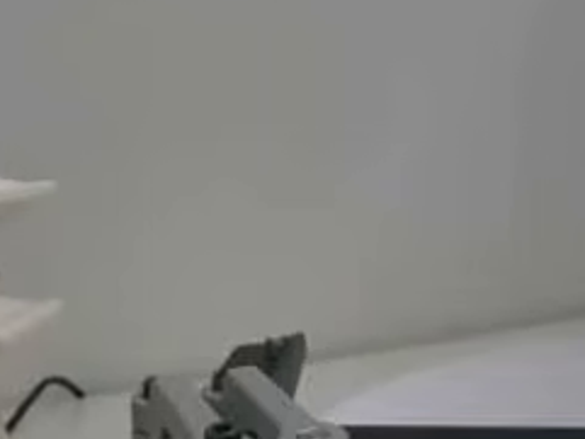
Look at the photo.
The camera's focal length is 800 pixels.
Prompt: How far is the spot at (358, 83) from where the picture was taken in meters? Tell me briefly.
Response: Around 0.681 m.

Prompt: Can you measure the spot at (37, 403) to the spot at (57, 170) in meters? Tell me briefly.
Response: approx 0.202 m

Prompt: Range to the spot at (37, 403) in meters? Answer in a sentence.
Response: The spot at (37, 403) sits about 0.742 m away.

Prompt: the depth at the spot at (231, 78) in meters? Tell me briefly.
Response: Depth: 0.698 m.

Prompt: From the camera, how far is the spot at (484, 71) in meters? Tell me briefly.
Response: Estimated at 0.666 m.

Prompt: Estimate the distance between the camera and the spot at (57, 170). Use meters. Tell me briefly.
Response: Close to 0.732 m.

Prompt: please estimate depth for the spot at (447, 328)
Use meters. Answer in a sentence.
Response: The depth is 0.699 m.

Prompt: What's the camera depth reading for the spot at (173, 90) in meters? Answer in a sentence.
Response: I'd say 0.707 m.

